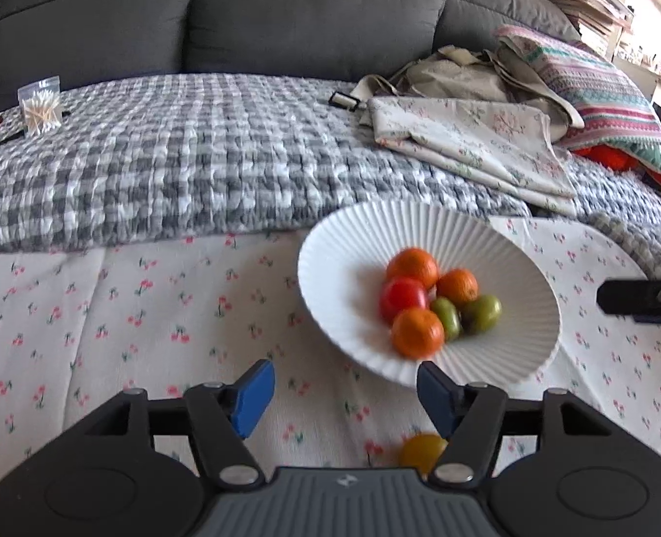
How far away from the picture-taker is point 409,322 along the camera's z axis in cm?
23.0

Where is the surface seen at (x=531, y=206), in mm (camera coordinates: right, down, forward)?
(276, -89, 445)

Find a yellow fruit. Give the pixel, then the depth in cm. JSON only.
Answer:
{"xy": [422, 450], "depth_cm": 18.7}

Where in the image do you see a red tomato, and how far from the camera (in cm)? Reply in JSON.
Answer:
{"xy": [402, 295], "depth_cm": 26.0}

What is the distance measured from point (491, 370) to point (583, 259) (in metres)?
0.263

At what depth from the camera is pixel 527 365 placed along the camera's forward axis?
0.218 m

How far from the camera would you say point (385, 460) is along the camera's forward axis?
0.199 m

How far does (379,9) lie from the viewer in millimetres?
676

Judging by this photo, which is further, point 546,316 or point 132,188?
point 132,188

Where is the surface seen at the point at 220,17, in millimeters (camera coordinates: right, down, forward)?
(-249, -555, 641)

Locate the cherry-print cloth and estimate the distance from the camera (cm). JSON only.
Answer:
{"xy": [105, 315], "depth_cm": 25.5}

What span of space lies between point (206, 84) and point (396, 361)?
0.628 metres

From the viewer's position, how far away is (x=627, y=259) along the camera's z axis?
1.178 feet

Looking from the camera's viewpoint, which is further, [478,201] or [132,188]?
[478,201]

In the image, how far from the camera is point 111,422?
76 millimetres

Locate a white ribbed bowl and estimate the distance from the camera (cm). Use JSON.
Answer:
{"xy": [351, 266], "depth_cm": 30.2}

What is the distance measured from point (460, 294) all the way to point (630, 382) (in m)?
0.203

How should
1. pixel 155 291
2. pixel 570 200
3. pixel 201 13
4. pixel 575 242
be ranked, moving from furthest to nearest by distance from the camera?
pixel 201 13 > pixel 570 200 > pixel 575 242 > pixel 155 291

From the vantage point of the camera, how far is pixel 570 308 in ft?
1.050

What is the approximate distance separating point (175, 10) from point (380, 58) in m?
0.488

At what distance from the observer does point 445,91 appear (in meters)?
0.591
